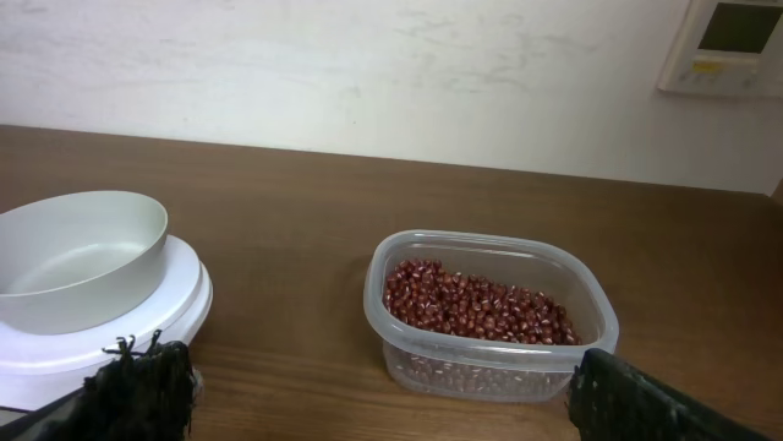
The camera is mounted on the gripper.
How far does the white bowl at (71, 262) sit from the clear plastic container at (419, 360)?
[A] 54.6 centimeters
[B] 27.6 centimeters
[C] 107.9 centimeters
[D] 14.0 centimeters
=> [B]
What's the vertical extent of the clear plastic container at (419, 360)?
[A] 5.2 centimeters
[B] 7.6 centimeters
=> [B]
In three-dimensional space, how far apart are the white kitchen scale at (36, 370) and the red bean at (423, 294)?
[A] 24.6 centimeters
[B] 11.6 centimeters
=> [A]
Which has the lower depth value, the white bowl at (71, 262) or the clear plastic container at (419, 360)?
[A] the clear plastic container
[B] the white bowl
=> [A]
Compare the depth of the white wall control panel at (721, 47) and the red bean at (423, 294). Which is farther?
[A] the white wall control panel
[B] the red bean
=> [A]
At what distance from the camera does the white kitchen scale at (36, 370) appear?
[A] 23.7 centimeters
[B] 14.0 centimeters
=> [A]
